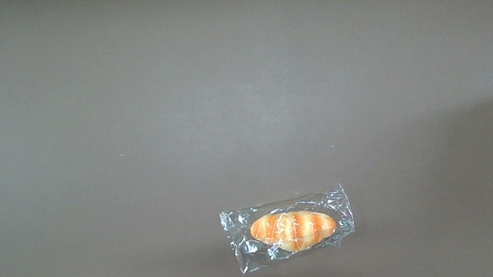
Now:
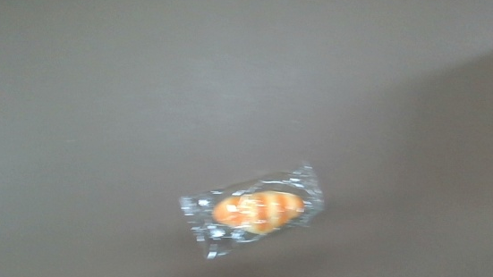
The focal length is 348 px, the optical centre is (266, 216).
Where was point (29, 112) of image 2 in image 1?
[87, 127]
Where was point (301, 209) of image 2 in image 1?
[334, 230]
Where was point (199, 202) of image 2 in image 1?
[238, 218]
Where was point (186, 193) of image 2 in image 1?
[224, 209]
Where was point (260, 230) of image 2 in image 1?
[294, 248]
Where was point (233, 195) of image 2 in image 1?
[271, 213]
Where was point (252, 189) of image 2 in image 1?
[288, 209]
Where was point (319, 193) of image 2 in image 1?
[351, 215]
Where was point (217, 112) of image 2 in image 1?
[259, 134]
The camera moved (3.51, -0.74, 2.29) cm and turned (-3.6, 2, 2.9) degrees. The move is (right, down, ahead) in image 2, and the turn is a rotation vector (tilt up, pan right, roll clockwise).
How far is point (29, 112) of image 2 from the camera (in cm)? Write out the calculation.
Match in image 1: (87, 127)
Lens distortion: small
With the camera's turn undone = (87, 127) rotated by (3.6, -2, -2.9) degrees = (63, 111)
Parallax in x = 63 - 29 = 34 px
Pixels from centre = 63 - 266 = -203 px
Depth = (focal length · move right - pixels from centre · move ahead) / parallax = (348 · 3.51 - (-203) · 2.29) / 34 = (1221.48 - (-464.87)) / 34 = 1686.35 / 34 = 49.6 cm
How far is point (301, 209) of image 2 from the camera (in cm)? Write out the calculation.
Match in image 1: (334, 230)
Lens distortion: small
With the camera's turn undone = (334, 230) rotated by (3.6, -2, -2.9) degrees = (322, 205)
Parallax in x = 322 - 301 = 21 px
Pixels from centre = 322 - 266 = 56 px
Depth = (focal length · move right - pixels from centre · move ahead) / parallax = (348 · 3.51 - 56 · 2.29) / 21 = (1221.48 - 128.24) / 21 = 1093.24 / 21 = 52.1 cm
